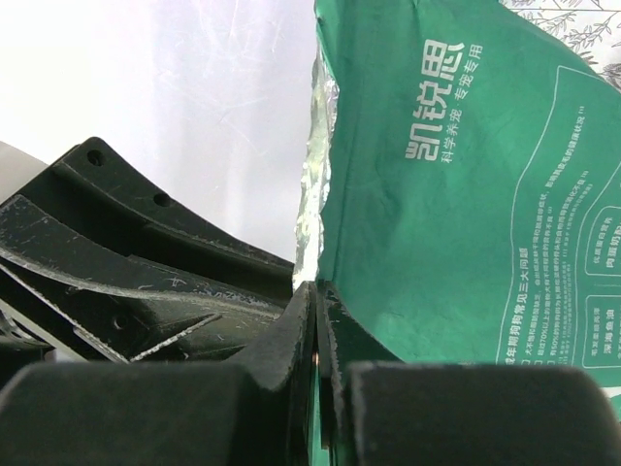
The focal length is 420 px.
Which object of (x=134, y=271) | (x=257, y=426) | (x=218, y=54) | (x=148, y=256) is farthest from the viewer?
(x=218, y=54)

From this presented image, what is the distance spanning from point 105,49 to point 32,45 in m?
0.075

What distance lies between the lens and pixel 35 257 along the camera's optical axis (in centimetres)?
14.6

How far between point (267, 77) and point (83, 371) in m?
0.644

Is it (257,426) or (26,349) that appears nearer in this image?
(257,426)

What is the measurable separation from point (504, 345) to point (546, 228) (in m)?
0.047

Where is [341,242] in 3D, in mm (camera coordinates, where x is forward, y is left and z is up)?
(135, -10, -3)

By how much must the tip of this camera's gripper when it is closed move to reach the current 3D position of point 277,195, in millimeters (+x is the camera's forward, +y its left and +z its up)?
(598, 60, 86)

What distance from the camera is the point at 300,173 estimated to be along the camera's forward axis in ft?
2.466

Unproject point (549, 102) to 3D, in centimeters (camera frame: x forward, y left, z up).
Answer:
(13.7, -8.0, 4.3)

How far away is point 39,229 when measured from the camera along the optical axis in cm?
15.3

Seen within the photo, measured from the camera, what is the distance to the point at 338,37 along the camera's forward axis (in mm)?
118

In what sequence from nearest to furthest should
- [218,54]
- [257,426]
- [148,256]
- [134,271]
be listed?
[257,426]
[134,271]
[148,256]
[218,54]

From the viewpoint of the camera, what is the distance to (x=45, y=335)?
0.548 feet

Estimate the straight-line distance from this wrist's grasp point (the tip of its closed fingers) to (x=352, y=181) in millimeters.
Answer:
41

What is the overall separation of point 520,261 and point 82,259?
159mm

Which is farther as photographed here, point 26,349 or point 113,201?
point 26,349

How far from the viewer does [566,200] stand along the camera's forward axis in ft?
0.501

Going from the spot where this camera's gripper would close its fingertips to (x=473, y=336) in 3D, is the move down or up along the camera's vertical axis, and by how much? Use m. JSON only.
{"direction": "down", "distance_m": 0.018}

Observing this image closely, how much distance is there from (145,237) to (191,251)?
0.070 ft

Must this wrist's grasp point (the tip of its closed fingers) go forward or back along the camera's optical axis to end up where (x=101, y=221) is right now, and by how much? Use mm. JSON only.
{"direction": "forward", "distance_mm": 25}

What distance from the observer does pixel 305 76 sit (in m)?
0.655

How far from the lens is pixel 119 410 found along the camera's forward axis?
3.2cm

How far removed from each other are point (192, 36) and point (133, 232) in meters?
0.464

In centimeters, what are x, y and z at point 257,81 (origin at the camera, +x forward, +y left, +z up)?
(62.4, 7.8, 22.5)

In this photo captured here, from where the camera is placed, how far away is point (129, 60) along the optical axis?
1.750 feet

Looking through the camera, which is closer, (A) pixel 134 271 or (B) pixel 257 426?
(B) pixel 257 426
